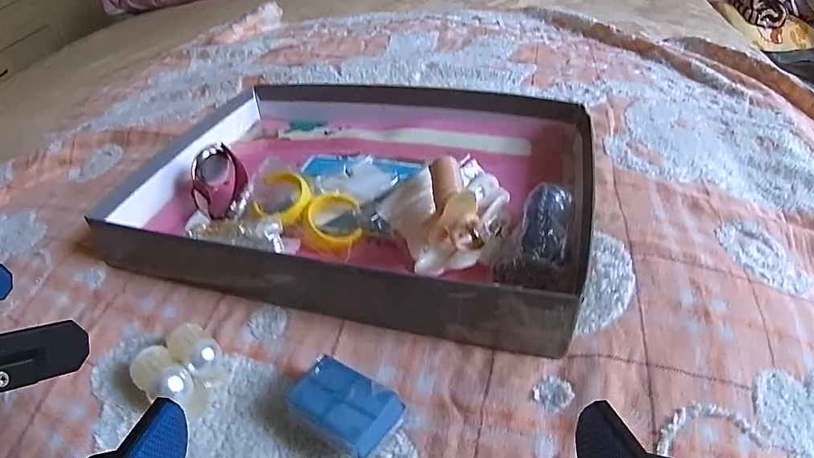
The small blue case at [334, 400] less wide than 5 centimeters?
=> Yes.
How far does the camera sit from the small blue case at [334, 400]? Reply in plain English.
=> The distance from the camera to the small blue case at [334, 400] is 197 millimeters.
